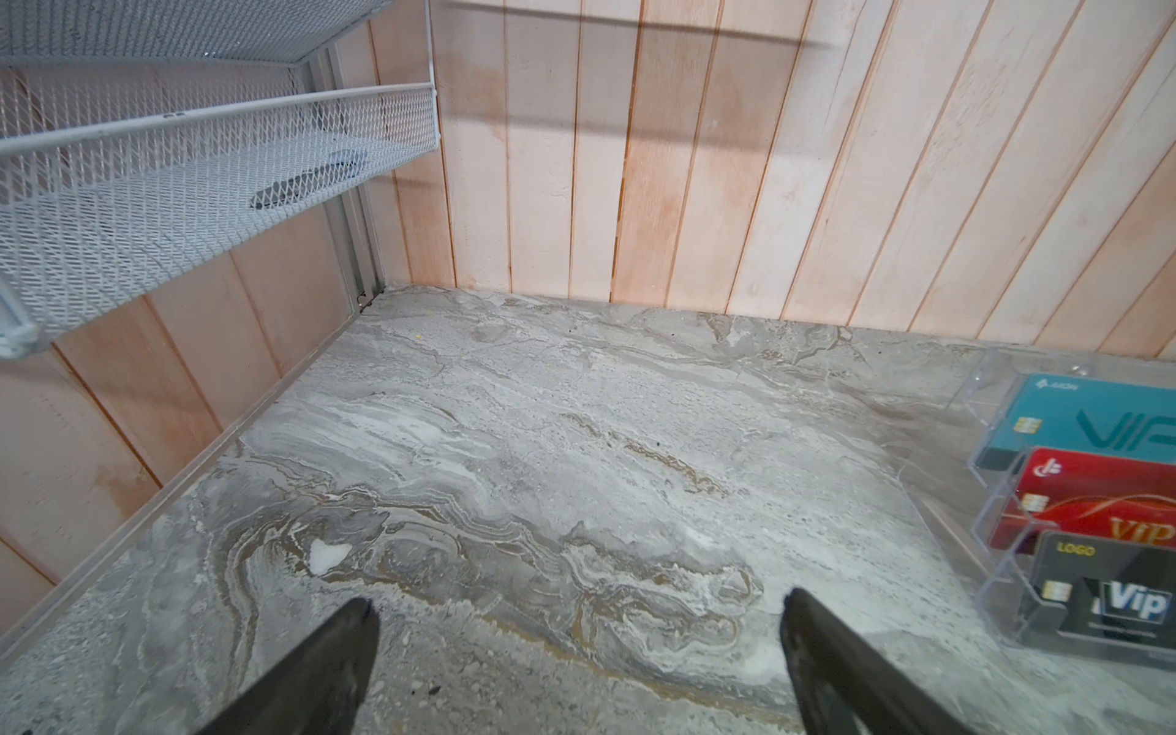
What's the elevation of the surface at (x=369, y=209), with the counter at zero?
Around 63 mm.
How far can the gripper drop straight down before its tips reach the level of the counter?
Around 107 mm.
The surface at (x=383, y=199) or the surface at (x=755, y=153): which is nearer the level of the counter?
The surface at (x=383, y=199).
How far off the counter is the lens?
Around 204 mm.
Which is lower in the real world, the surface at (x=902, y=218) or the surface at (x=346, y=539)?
The surface at (x=346, y=539).
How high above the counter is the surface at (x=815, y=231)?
Around 75 mm.
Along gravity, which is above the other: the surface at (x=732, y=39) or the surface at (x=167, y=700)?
The surface at (x=732, y=39).
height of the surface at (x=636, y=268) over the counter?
Around 21 mm.
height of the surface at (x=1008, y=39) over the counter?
Around 232 mm.
